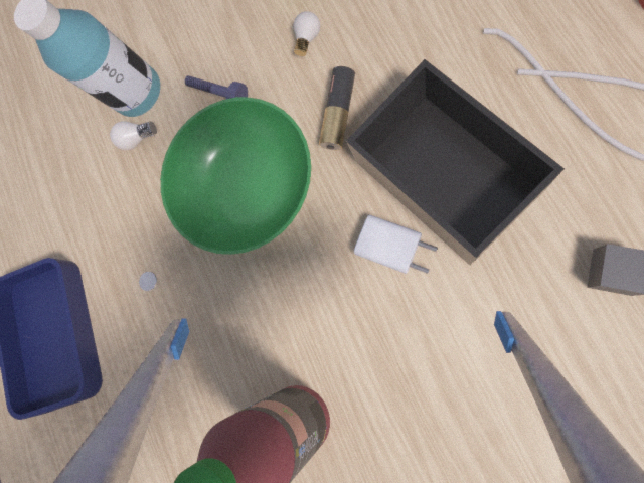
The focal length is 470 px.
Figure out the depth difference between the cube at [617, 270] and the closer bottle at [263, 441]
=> 2.4 inches
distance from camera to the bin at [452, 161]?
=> 15.6 inches
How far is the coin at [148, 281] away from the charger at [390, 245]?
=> 9.1 inches
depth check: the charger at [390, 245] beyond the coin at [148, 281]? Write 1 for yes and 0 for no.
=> 0
